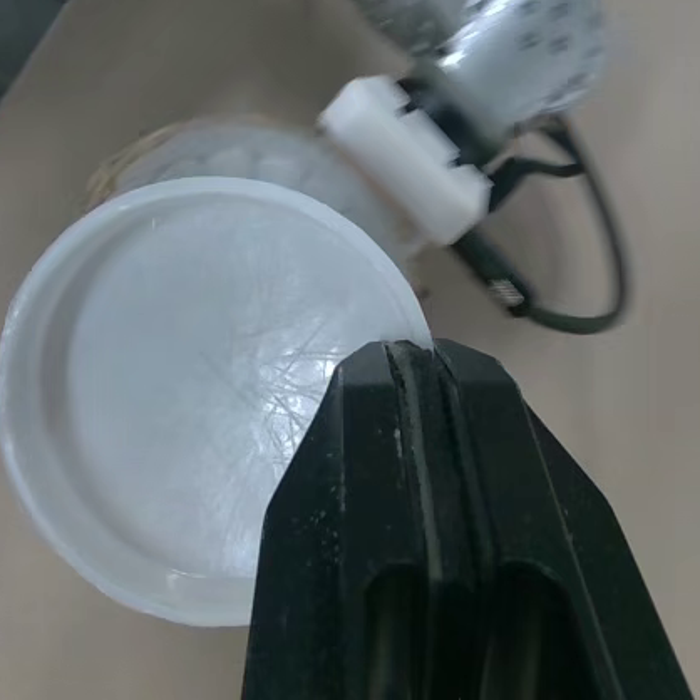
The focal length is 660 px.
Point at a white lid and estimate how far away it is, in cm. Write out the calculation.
Location: (180, 330)
Opposite edges: (66, 558), (302, 197)
Size in the image = sqrt((302 - 66)^2 + (558 - 197)^2) = 431 px
Real size: about 6.6 cm
Depth = focal length * real size / size in the image = 660 * 6.6 / 431 = 10.1 cm
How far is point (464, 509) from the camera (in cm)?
6.2
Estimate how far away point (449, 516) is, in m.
0.062
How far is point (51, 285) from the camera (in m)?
0.100
